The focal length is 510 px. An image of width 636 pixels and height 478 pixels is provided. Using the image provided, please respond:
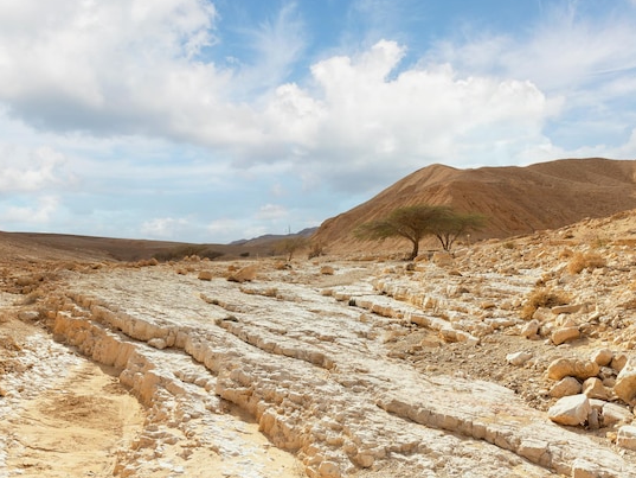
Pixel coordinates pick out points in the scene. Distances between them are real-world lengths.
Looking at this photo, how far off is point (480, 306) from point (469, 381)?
3.10m

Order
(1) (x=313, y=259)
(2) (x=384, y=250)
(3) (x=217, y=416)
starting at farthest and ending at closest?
(2) (x=384, y=250) > (1) (x=313, y=259) > (3) (x=217, y=416)

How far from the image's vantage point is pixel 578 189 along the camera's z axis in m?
57.4

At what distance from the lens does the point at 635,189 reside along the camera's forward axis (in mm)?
57861

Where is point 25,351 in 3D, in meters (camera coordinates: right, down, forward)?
(-4.37, 1.68, 7.49)

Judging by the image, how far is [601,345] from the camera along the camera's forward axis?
6.50m

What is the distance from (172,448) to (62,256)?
107 ft

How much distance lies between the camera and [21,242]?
37.2m

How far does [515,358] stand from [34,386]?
6.38 meters

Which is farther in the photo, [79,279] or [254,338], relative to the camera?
[79,279]

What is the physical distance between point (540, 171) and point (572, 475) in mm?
75113

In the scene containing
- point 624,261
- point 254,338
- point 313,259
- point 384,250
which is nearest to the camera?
point 254,338

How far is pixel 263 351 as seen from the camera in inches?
289

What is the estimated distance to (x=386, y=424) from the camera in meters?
5.15

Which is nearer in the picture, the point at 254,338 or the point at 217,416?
the point at 217,416

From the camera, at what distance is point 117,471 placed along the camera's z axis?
4790mm

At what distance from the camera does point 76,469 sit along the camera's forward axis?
493cm

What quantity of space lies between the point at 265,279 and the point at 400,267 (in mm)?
4740

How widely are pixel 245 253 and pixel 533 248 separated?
5209 centimetres

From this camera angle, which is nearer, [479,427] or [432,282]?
[479,427]

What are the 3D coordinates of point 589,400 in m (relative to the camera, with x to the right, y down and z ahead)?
(2.81, 1.67, 5.25)

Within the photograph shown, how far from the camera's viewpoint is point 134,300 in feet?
32.7

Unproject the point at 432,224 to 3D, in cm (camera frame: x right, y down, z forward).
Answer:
(634, -78, 2796)
